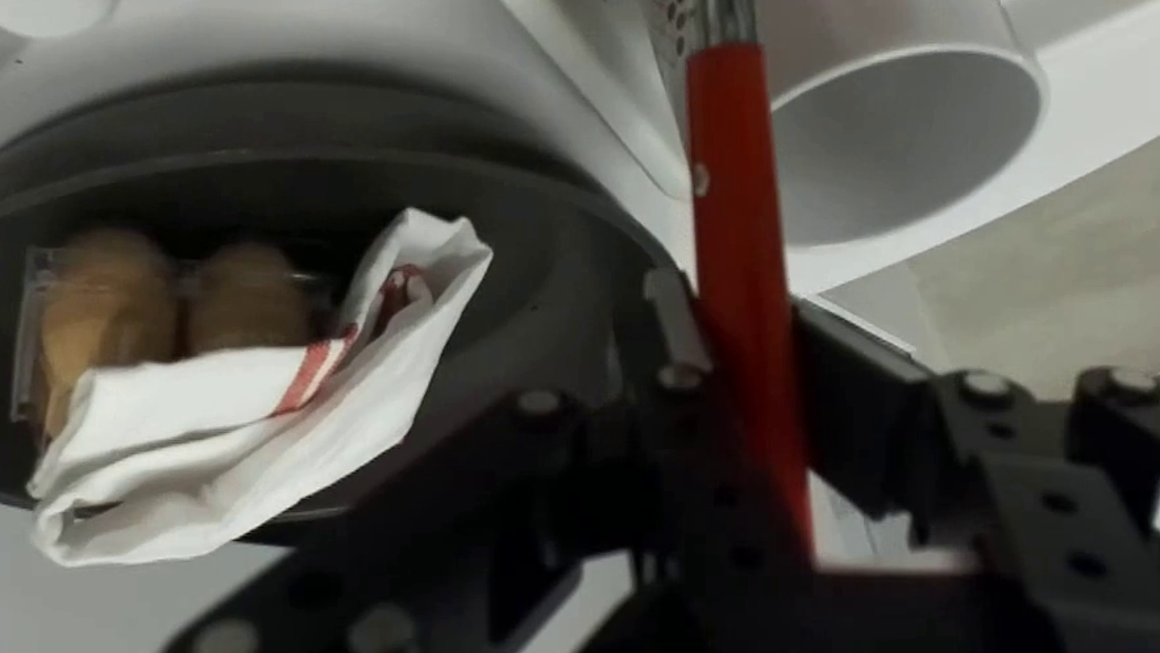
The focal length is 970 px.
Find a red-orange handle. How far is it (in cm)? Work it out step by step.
Location: (739, 219)
Edges: (700, 301), (787, 292)
Span in pixels = sqrt((787 - 700)^2 + (301 - 292)^2) = 87 px
Actual span ≈ 1.3 cm
Depth = focal length * actual span / span in pixels = 970 * 1.3 / 87 = 14.5 cm
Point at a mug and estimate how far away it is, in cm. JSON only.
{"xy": [909, 84], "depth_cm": 25.5}
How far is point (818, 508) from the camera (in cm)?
13.9
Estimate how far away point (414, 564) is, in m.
0.09
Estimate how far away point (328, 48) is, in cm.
30.4
